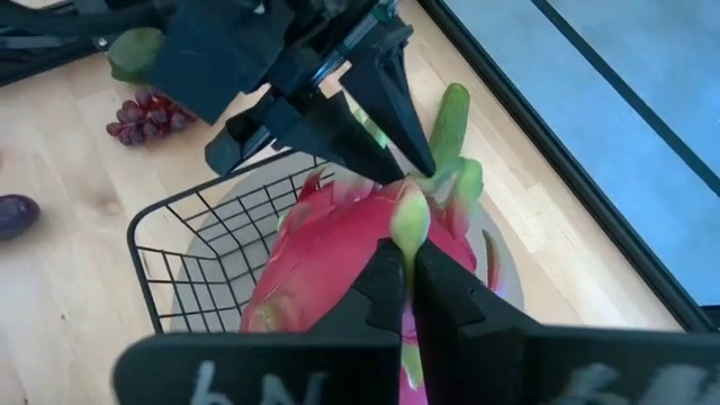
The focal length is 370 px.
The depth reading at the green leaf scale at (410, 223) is 10.3 centimetres.
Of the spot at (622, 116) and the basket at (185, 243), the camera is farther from the spot at (622, 116).
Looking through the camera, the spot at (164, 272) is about 38.2 centimetres away.
